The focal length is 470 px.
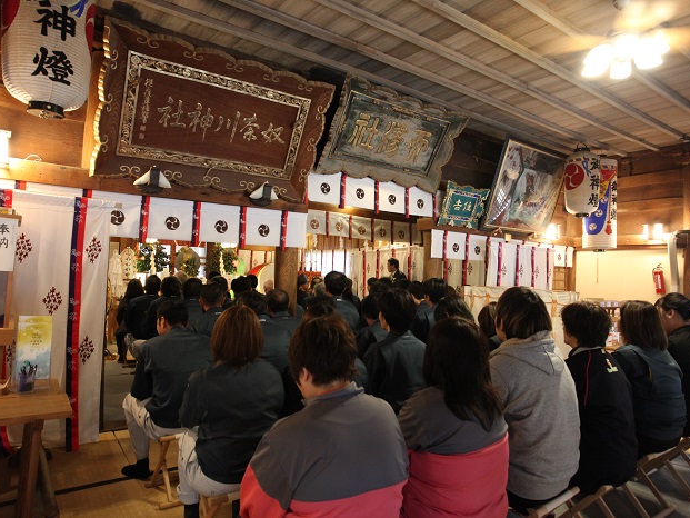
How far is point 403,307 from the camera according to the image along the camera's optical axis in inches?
139

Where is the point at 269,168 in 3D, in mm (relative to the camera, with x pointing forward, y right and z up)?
(6405, -1034, 1239)

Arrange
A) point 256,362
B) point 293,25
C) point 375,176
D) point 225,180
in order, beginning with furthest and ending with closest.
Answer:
point 375,176
point 225,180
point 293,25
point 256,362

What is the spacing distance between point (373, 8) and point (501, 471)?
4.30 meters

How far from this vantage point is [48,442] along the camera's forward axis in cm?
483

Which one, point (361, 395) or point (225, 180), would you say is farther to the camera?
point (225, 180)

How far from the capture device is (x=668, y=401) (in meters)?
3.66

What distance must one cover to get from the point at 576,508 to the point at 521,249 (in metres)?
7.18

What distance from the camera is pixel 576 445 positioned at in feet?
9.29

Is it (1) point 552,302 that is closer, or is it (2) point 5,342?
(2) point 5,342

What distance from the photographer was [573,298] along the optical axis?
9.25m

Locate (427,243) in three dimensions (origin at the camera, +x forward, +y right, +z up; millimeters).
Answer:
(8437, 1487, 270)

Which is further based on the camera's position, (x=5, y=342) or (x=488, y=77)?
(x=488, y=77)

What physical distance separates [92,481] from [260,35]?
15.9 ft

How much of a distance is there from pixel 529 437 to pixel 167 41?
498cm

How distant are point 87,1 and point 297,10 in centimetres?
193

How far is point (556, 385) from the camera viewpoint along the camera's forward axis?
2.70 m

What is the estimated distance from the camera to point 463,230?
8745 mm

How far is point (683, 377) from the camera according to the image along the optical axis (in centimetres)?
426

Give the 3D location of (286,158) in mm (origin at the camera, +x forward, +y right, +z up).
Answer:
(6478, -815, 1392)

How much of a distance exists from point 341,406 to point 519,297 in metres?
1.60

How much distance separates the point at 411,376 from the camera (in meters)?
3.43

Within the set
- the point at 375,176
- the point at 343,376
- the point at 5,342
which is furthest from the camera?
the point at 375,176
